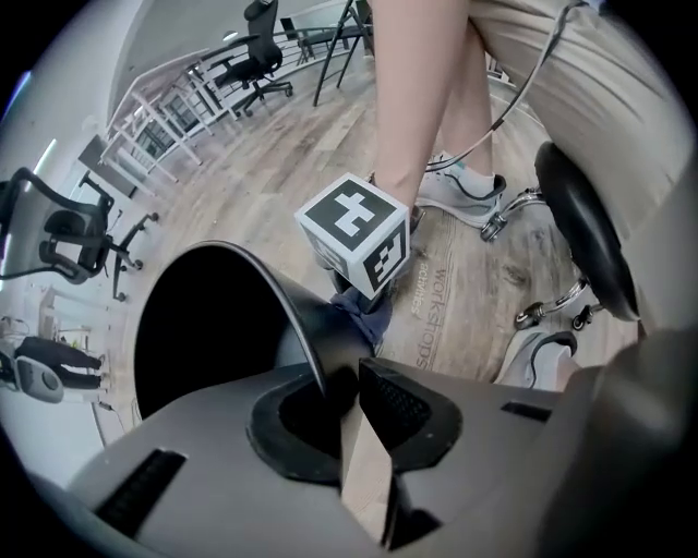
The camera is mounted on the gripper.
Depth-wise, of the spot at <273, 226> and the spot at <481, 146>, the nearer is the spot at <481, 146>.
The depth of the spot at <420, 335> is 28 cm.
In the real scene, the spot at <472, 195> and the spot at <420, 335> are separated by 29 cm, point to point.
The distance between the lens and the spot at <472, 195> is 26 cm.
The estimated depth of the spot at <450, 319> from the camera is 28 cm.
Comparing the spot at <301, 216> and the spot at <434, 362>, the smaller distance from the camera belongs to the spot at <301, 216>.
